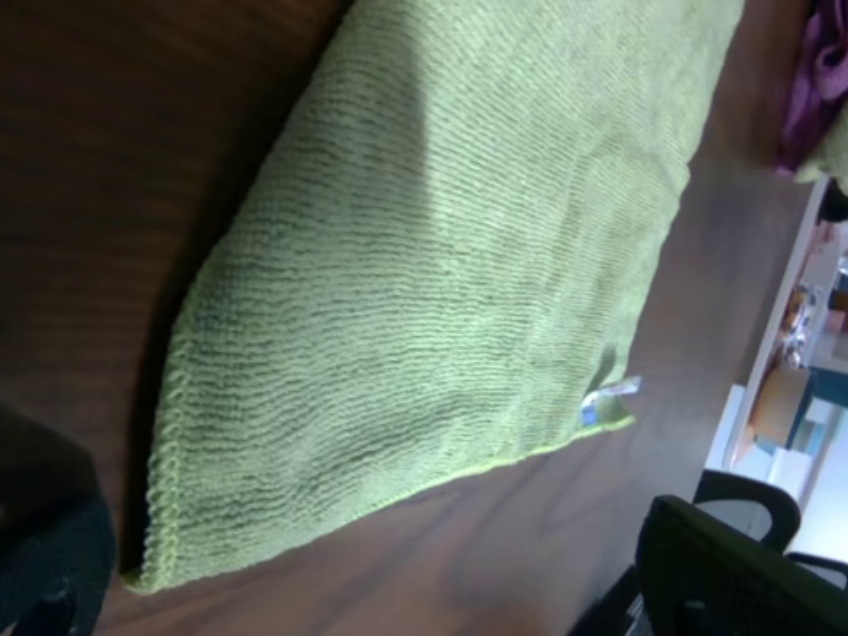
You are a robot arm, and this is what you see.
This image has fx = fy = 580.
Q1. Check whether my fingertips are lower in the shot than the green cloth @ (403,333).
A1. Yes.

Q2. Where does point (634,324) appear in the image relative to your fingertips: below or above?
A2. Above.

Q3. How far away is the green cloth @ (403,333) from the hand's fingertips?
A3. 0.064 m.

